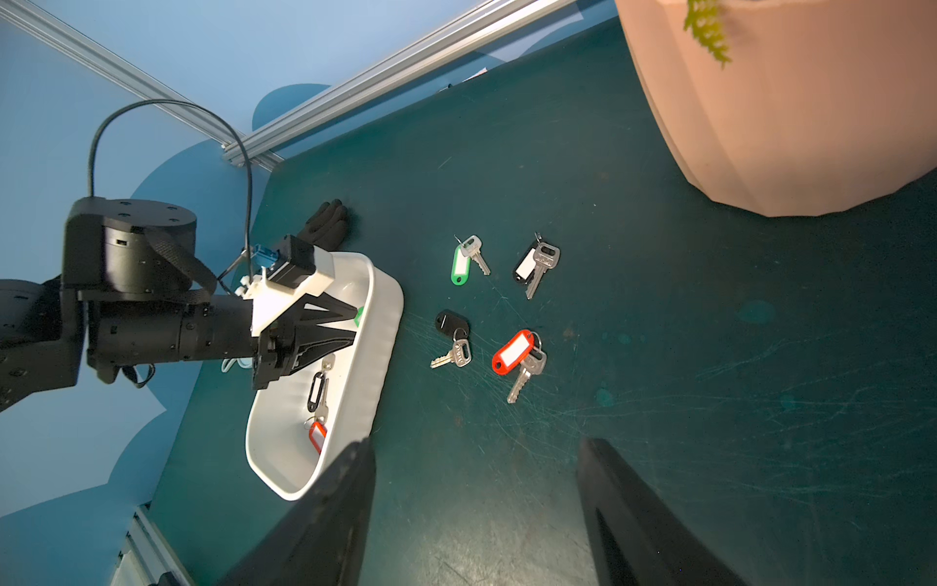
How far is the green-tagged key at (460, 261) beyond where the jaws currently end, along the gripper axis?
Approx. 291 millimetres
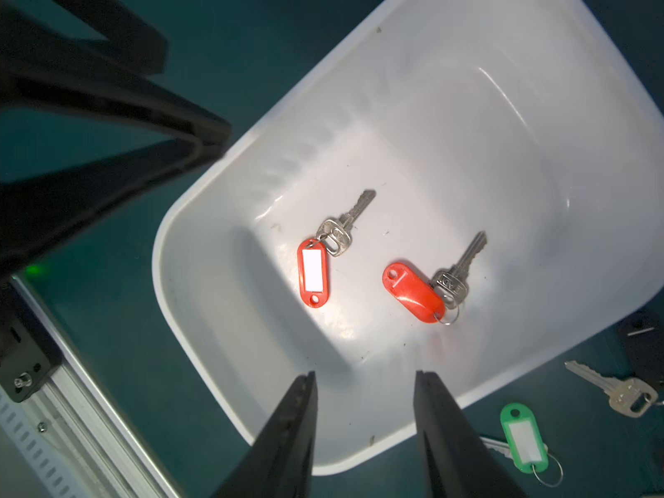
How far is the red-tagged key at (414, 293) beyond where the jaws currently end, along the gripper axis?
Approx. 94 millimetres
